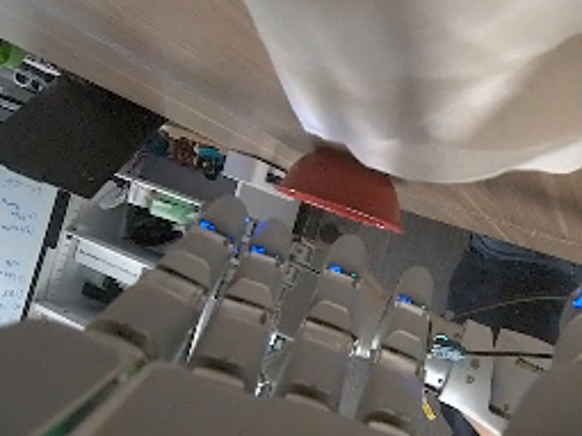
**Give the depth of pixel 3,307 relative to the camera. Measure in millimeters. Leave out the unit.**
2148

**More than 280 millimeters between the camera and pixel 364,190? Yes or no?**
Yes.

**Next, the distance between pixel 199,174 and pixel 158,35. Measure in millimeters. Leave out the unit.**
1952

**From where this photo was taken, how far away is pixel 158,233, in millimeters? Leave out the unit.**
2368

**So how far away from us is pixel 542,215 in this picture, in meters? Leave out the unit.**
0.482

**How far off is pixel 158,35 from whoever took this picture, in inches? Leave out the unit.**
15.0

